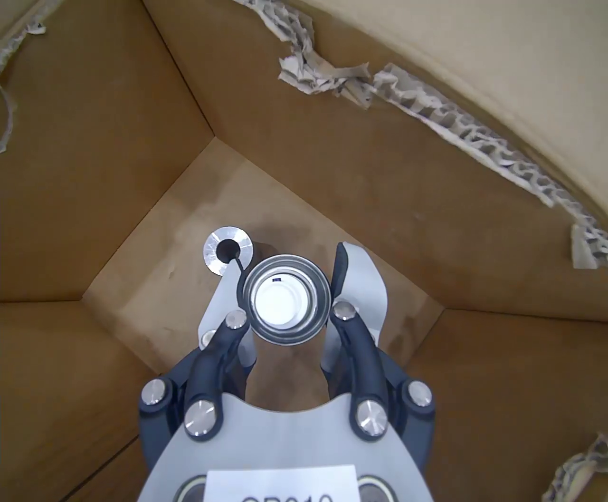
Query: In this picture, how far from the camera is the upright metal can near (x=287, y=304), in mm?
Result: 102 millimetres
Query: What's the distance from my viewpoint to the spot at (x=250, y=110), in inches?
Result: 5.8 inches
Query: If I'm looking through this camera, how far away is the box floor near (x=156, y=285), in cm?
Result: 22.8 centimetres
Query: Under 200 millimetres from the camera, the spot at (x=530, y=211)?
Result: yes
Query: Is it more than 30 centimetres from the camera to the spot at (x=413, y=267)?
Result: no
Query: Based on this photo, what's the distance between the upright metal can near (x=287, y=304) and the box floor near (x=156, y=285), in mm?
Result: 180 millimetres
